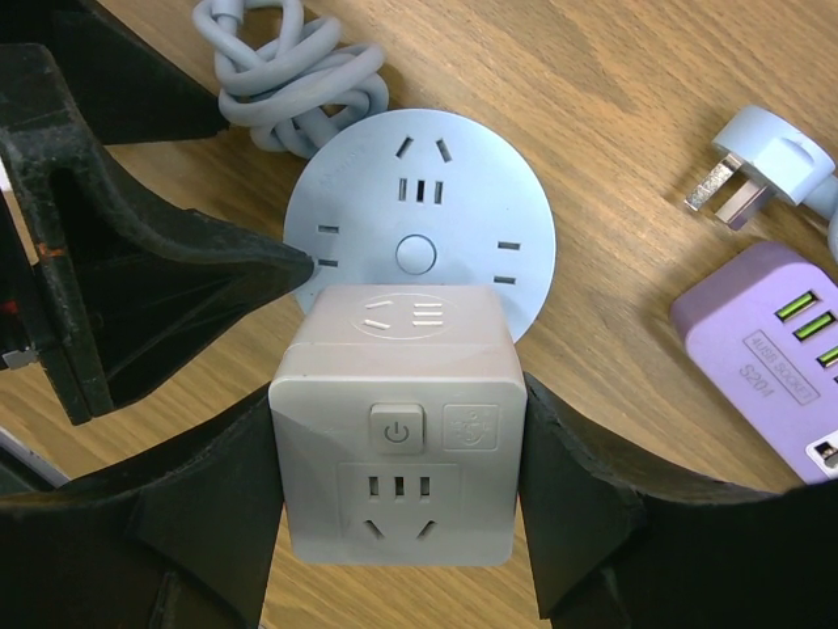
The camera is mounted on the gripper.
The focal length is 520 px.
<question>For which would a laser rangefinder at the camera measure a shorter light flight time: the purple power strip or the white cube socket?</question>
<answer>the white cube socket</answer>
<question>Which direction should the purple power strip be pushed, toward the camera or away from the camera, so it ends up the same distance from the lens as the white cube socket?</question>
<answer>toward the camera</answer>
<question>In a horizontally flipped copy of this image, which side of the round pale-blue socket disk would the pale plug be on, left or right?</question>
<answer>left</answer>
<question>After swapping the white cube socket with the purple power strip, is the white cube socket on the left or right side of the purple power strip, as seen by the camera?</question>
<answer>right</answer>
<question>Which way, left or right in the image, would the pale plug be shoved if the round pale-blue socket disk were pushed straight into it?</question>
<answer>right</answer>
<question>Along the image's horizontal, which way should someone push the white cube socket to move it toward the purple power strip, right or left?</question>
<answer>right</answer>
